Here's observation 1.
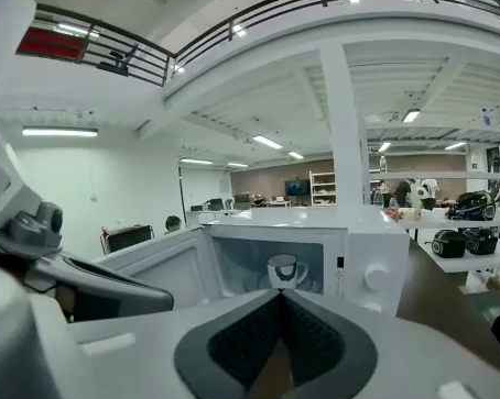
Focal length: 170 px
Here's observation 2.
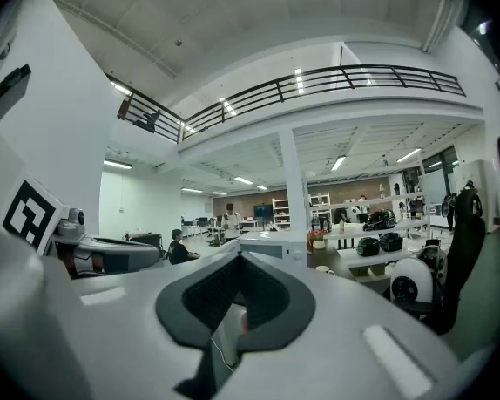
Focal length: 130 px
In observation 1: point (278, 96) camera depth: 2.4 m.
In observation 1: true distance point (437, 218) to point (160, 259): 1.9 m.
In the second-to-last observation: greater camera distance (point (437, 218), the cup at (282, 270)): Point (437, 218).
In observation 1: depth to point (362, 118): 1.1 m.
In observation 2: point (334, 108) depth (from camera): 1.5 m.
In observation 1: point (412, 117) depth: 1.8 m.
